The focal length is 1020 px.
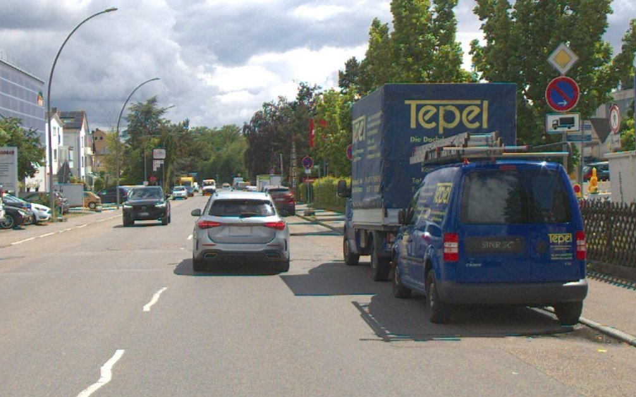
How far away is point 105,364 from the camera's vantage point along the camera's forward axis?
895 centimetres

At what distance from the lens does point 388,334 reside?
36.2ft

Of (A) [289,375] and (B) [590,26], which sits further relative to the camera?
(B) [590,26]

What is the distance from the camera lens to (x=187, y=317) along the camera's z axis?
12354 mm

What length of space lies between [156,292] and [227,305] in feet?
6.67

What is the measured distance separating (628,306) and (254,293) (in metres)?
5.34

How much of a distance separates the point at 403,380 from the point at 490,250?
350 centimetres

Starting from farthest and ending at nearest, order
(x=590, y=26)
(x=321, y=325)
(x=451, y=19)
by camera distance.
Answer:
(x=451, y=19)
(x=590, y=26)
(x=321, y=325)

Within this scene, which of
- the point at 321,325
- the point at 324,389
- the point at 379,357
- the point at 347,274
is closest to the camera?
the point at 324,389

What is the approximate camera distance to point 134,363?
8935 millimetres

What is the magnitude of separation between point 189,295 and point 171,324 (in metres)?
3.12

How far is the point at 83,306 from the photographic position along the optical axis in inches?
530

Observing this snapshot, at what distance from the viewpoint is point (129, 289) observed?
15.8m

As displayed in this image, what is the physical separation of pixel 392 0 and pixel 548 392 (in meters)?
30.0

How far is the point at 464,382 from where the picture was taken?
27.1 ft

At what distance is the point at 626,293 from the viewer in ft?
46.6

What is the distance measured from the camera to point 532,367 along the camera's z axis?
29.4 ft

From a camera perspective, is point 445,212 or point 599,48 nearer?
point 445,212

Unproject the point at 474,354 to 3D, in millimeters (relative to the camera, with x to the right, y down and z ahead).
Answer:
(1434, 1375, 9541)

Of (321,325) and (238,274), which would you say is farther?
(238,274)

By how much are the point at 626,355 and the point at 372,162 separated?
26.4 feet

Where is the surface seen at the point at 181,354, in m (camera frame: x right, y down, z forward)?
(-1.30, 1.41, 9.64)

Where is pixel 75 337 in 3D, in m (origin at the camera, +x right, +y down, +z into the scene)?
(-2.56, 1.40, 10.67)
